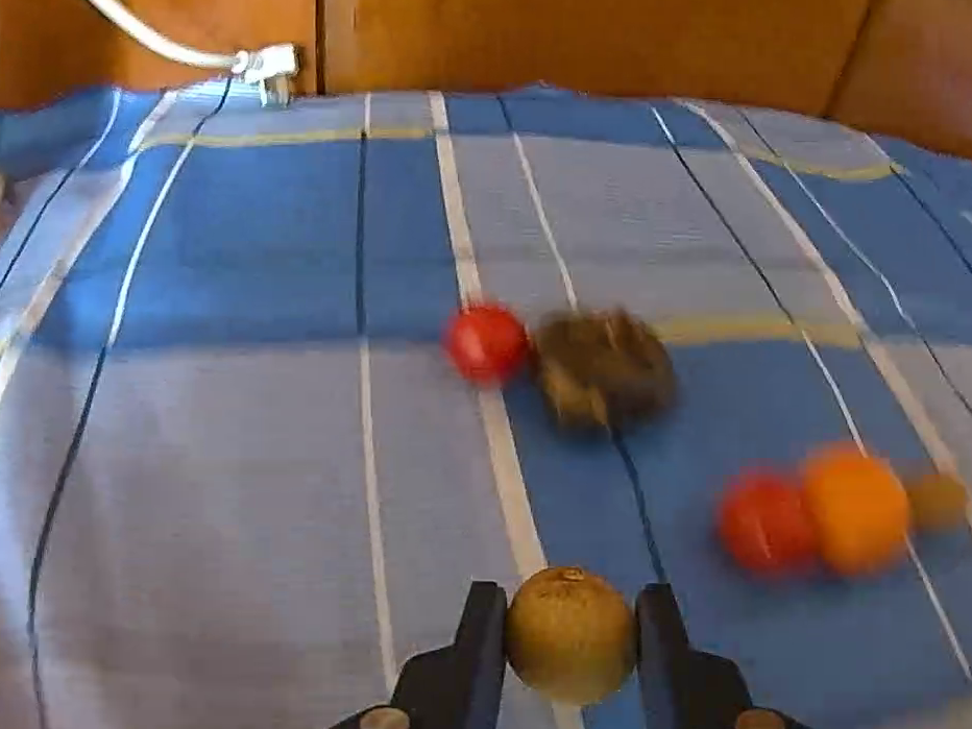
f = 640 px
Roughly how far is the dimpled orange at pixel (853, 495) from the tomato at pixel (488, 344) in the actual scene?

Best guess: 11.9 cm.

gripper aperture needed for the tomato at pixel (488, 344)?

Approximately 2.5 cm.

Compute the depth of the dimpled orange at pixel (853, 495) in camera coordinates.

That's 17.5 cm.

